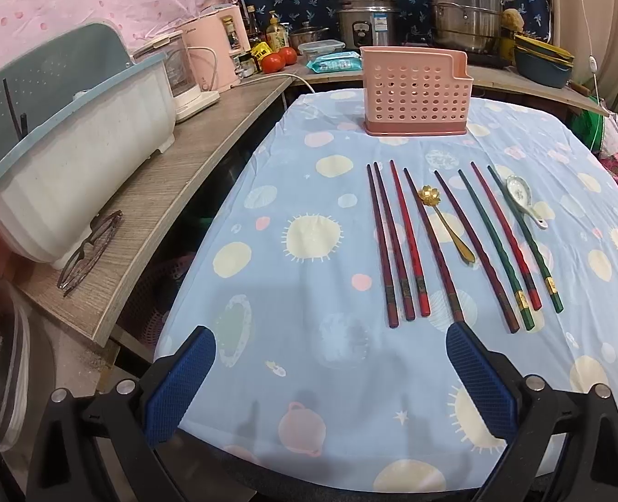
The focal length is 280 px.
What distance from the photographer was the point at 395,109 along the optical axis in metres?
0.391

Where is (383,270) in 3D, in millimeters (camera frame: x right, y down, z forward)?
(70, 19, 258)

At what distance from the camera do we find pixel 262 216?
0.337 meters

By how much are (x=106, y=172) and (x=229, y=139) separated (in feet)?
0.671

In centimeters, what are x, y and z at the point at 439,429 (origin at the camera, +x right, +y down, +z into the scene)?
(8.9, 12.8, 15.5)

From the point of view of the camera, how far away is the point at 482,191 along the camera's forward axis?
307mm

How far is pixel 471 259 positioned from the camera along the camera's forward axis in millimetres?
242

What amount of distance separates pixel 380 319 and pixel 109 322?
0.259m

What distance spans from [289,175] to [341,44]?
71.6cm

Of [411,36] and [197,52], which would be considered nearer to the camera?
[197,52]

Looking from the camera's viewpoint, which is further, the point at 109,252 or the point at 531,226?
the point at 109,252

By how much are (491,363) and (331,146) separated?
1.309 feet

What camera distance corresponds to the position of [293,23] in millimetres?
1021

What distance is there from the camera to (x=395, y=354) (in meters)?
0.204

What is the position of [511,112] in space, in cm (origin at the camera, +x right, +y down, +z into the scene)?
(45.8, -31.6, 46.3)

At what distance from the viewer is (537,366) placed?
162 mm

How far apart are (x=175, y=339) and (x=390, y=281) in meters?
0.215

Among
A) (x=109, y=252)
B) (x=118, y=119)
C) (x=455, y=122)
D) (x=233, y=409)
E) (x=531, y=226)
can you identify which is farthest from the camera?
(x=455, y=122)

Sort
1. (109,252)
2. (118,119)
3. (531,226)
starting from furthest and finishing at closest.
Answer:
(118,119) > (109,252) > (531,226)

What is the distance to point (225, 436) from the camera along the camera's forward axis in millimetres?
176

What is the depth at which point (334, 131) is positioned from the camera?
1.467 feet

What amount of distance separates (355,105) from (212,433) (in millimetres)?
592
